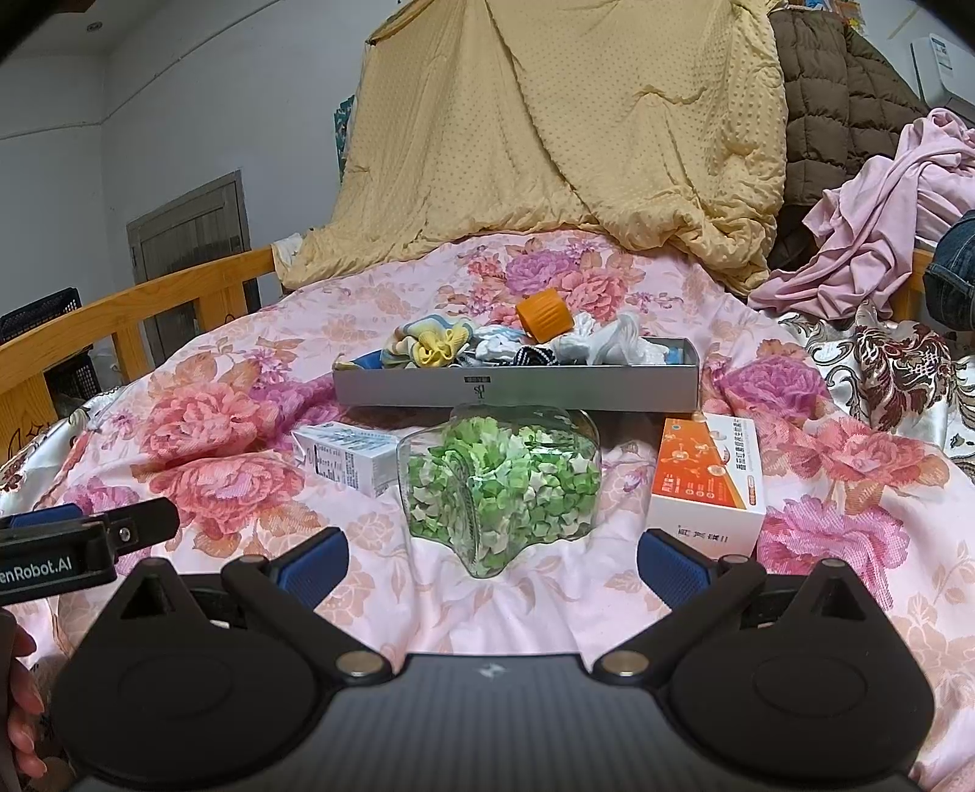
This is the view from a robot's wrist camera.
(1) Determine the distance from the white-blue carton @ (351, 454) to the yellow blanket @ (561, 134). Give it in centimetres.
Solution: 93.3 centimetres.
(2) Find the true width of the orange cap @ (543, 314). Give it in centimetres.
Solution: 4.6 centimetres.
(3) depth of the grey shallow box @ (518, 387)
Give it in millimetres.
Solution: 374 millimetres.
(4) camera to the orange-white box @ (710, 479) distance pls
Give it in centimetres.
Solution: 26.9 centimetres.
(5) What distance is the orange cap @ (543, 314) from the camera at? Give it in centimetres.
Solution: 40.6 centimetres.
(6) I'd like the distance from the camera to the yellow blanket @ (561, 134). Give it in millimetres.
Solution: 899 millimetres.
